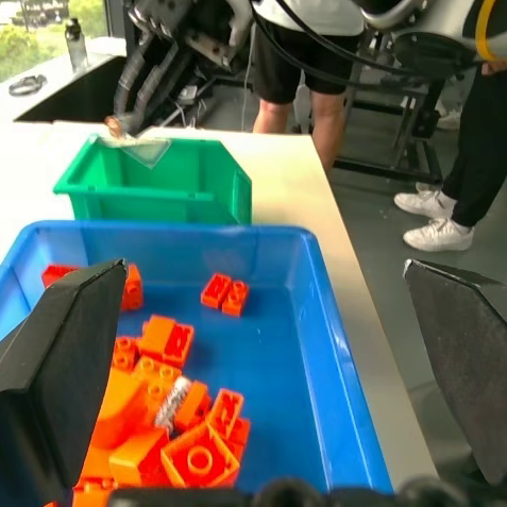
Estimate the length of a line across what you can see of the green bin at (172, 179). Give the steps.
True span ≈ 18.4 cm
Opposite edges: (62, 176), (250, 182)
Apparent span = √((250 − 62)² + (182 − 176)²) = 188 px
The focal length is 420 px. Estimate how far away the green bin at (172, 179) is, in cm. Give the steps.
Depth = focal length × true span / apparent span = 420 × 18.4 / 188 = 41.1 cm
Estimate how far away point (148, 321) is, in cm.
31.7
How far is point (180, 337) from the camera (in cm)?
29.4
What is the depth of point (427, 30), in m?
0.318
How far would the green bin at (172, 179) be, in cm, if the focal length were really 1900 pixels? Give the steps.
Depth = focal length × true span / apparent span = 1900 × 18.4 / 188 = 186.0 cm
